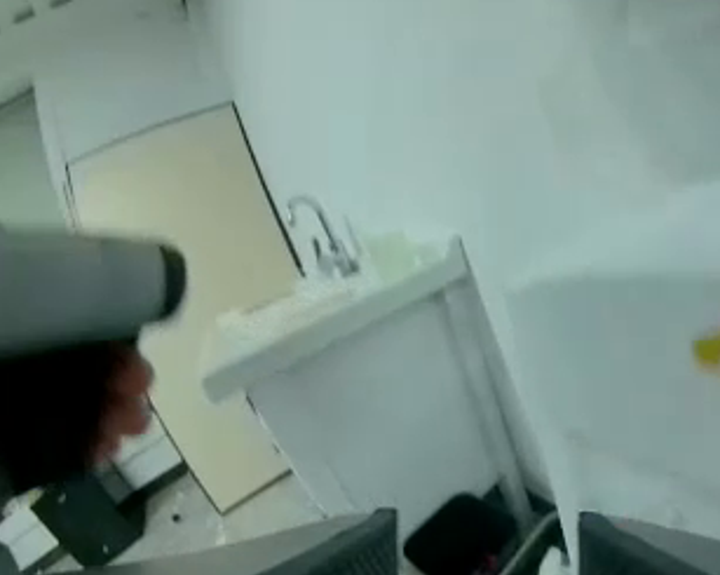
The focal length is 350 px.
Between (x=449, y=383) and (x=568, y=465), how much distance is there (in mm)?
546

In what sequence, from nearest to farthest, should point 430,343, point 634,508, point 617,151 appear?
point 634,508, point 617,151, point 430,343

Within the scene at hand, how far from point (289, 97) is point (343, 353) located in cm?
95.2

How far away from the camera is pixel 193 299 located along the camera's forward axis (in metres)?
1.698

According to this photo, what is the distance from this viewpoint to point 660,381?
11.6cm

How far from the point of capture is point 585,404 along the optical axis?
6.59 inches

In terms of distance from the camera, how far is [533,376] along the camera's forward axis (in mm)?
204

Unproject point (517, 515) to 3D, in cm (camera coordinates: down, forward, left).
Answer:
(63.8, 79.1, -40.2)

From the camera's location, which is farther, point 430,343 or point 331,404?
point 430,343

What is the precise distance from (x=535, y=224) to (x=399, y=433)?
1.603 ft

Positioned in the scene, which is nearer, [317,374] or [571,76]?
[571,76]

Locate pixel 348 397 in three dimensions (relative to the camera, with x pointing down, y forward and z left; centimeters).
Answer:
(19.9, 64.3, 2.7)

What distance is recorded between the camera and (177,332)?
1654 millimetres

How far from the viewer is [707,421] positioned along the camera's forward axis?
0.096 meters

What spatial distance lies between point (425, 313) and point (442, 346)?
0.086m

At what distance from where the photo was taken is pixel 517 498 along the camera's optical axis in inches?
31.17

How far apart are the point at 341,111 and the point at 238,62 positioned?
1.018m

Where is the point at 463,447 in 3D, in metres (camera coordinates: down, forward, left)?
(0.379, 0.760, -0.229)

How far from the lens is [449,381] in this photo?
0.742 meters

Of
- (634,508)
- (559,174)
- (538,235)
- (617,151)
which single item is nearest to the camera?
(634,508)

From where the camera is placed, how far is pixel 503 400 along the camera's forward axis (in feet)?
2.446

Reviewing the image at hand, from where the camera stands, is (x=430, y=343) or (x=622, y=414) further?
(x=430, y=343)

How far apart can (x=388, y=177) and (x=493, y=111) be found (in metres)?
0.359
